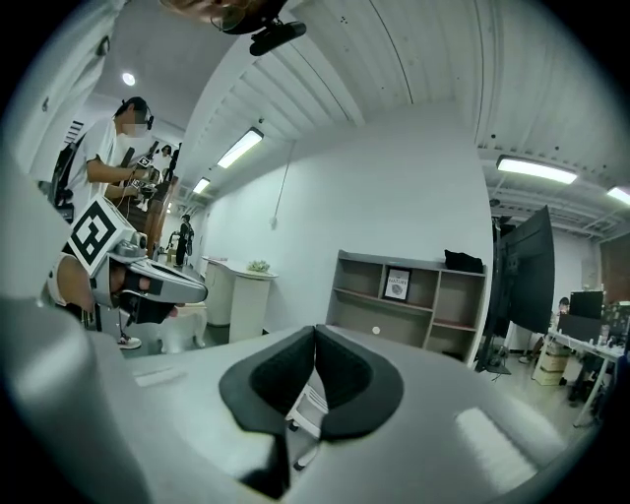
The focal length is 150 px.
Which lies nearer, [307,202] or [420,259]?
[420,259]

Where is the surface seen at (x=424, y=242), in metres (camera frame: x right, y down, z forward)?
(0.695, -0.059, 0.810)

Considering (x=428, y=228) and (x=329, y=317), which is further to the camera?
(x=329, y=317)

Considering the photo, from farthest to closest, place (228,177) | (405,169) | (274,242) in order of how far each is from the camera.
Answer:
(228,177)
(274,242)
(405,169)

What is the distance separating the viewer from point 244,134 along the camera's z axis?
1.435m

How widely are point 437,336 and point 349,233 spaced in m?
0.915

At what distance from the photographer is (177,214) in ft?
12.626

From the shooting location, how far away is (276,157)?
6.994 feet

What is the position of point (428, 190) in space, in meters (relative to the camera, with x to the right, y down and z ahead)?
(0.781, -0.422, 0.827)

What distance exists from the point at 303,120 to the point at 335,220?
1.530m

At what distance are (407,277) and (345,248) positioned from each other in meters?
0.495

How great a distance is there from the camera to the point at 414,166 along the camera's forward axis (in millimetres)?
898

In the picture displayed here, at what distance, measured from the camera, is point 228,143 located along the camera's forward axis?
2.031 m

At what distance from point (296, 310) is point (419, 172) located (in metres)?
1.517

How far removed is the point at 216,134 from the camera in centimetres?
178.8

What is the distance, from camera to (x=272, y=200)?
190.7 centimetres

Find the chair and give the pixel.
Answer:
(307, 402)

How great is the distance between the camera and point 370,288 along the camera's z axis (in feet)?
3.112
